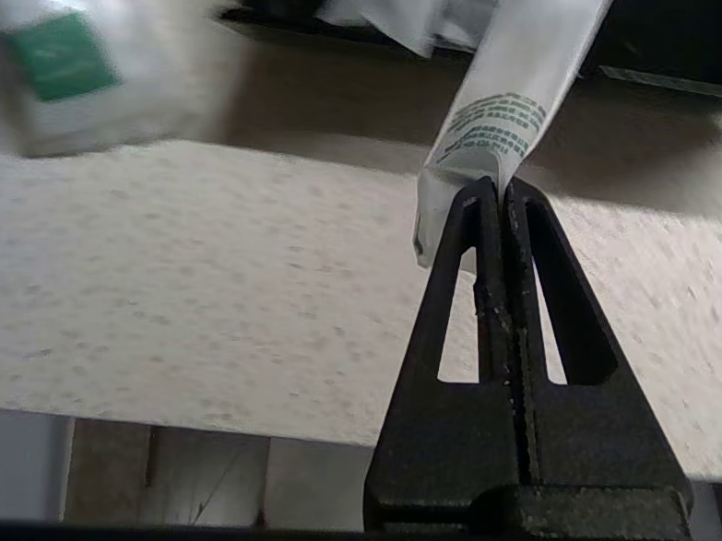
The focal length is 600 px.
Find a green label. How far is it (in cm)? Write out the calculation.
Pixel: (56, 48)
Opposite edges: (28, 76), (96, 40)
Span in pixels = √((96 − 28)² + (76 − 40)²) = 77 px
Real span ≈ 2.6 cm
Depth = focal length × real span / span in pixels = 600 × 2.6 / 77 = 20.3 cm
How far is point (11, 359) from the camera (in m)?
0.248
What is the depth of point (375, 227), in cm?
25.4
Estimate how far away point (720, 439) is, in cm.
27.1
